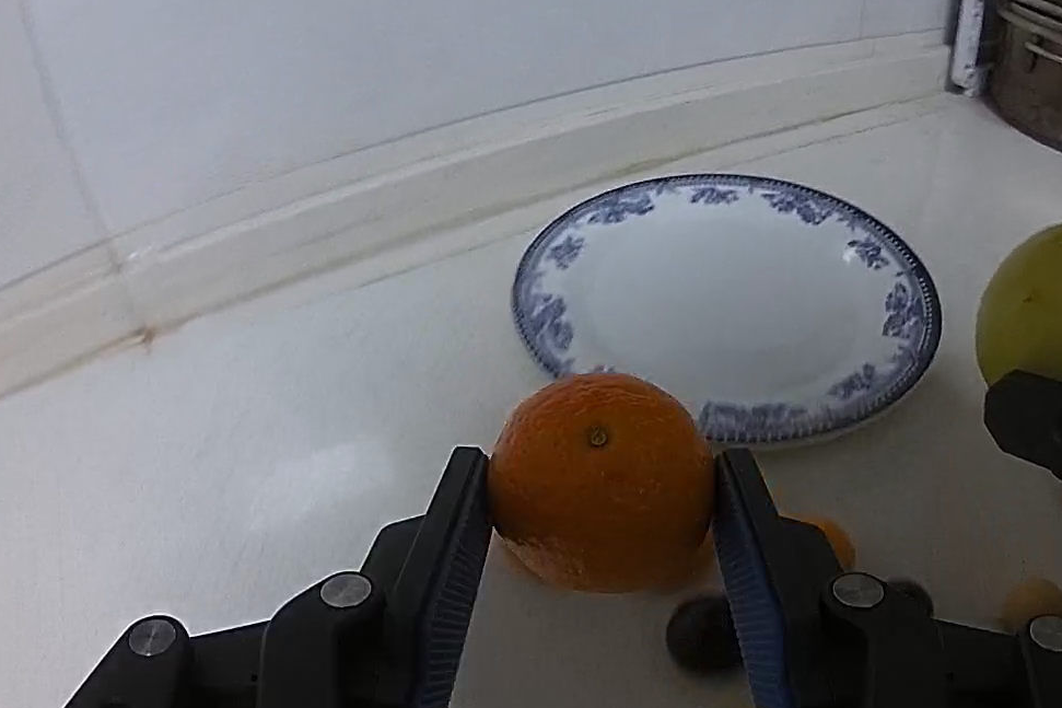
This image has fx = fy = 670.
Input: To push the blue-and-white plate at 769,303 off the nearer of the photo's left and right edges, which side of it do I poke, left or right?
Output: Left.
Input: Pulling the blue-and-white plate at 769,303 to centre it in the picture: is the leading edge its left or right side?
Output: Left.
